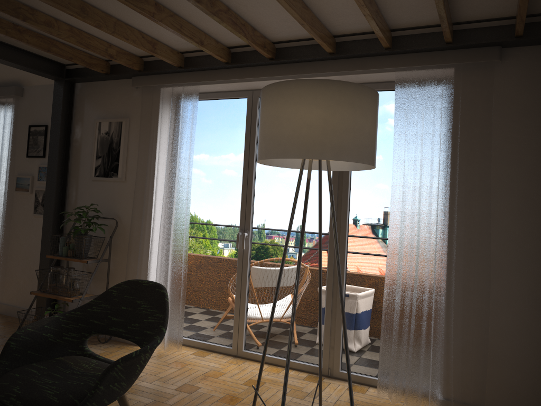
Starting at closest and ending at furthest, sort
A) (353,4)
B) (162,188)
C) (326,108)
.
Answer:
(326,108) < (353,4) < (162,188)

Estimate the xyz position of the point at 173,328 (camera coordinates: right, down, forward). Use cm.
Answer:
(-80, 119, 384)

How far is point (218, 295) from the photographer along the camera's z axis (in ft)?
13.2

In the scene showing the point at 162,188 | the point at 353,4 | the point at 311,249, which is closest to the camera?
the point at 353,4

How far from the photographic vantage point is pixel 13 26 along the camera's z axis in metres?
3.40

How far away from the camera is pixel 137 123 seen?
4238 mm

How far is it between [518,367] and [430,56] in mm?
2016

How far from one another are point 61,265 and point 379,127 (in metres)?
3.24

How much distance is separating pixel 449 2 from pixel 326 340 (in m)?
2.48

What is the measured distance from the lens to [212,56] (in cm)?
380

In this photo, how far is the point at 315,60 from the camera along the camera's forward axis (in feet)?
11.2

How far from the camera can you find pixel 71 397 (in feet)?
6.25

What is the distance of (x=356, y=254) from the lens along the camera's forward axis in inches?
139

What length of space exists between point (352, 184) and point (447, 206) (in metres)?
0.77

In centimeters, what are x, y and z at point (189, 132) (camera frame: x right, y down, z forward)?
(-69, -43, 397)

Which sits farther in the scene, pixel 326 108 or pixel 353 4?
pixel 353 4

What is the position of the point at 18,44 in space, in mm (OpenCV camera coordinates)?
(-2107, -1162, 3918)

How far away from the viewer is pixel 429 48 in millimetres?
3044

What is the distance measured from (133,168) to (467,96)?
9.23 ft

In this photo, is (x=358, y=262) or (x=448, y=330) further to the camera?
(x=358, y=262)

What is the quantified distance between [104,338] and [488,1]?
396cm

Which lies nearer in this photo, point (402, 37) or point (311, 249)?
point (402, 37)

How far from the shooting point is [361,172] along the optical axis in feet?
11.7
